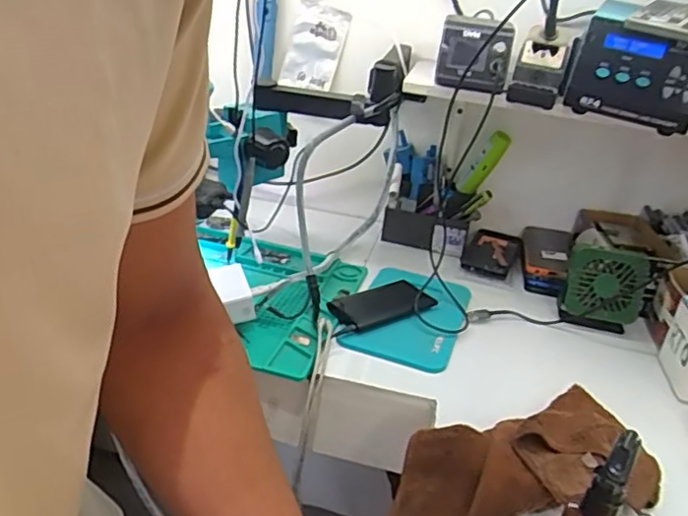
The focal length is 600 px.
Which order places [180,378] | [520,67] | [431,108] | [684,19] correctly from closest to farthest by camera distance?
[180,378]
[684,19]
[520,67]
[431,108]

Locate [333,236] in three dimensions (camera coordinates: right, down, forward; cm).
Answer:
(-1.8, -3.5, 100.0)

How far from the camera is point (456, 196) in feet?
3.154

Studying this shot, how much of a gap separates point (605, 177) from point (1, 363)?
0.874 m

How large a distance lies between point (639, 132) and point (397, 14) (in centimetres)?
38.0

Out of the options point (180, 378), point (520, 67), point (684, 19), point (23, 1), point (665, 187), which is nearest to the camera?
point (23, 1)

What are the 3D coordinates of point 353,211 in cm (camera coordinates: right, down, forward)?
(1.6, -7.6, 97.9)

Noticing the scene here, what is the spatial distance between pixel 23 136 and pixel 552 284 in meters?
0.790

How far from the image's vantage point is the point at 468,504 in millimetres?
510

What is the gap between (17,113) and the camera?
16.4 cm

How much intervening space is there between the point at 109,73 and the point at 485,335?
2.206 feet

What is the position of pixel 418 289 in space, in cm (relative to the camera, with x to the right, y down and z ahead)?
(10.3, 4.3, 82.8)

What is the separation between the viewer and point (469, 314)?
82.3 centimetres

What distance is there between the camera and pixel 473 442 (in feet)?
1.768

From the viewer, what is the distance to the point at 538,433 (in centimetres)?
54.0

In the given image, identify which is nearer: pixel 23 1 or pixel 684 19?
pixel 23 1

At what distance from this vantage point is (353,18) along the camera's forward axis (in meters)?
0.922

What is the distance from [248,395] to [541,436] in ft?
0.970

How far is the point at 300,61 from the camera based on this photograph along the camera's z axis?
97.2 cm

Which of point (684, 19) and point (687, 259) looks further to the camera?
point (687, 259)

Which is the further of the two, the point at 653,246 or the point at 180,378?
the point at 653,246

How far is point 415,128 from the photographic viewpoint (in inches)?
38.07

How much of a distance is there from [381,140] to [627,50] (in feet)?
1.225
